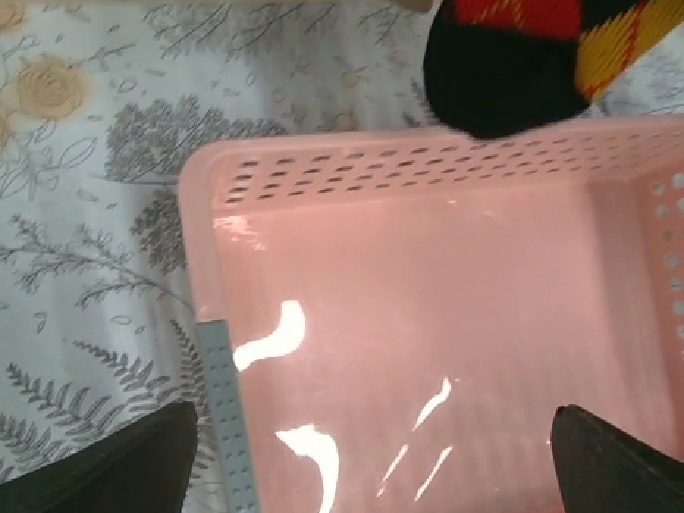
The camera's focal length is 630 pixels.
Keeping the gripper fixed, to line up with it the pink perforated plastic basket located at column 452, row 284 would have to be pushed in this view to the left.
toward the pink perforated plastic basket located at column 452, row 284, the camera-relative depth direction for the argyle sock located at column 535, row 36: farther
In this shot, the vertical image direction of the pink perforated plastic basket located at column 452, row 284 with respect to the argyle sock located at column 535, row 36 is down.
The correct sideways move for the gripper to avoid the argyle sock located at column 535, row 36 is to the left.
